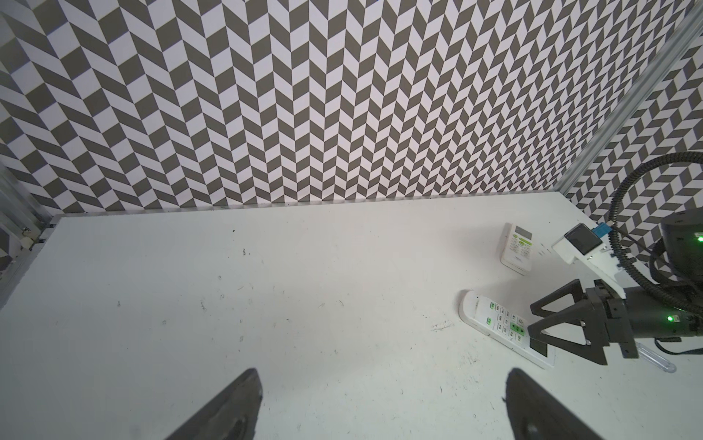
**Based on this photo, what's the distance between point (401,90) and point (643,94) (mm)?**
645 millimeters

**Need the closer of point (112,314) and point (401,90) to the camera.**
Point (112,314)

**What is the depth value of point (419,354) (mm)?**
345 millimeters

